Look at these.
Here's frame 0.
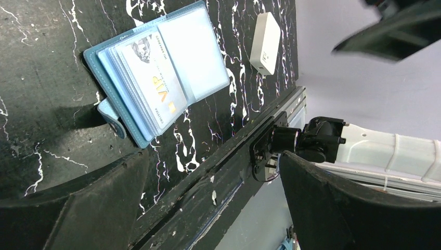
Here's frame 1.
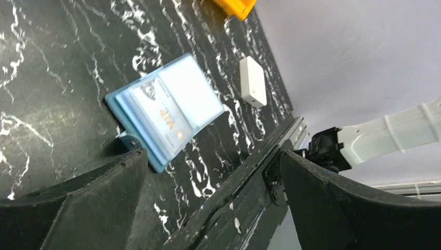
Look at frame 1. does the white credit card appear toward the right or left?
Left.
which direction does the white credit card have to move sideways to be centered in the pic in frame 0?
Right.
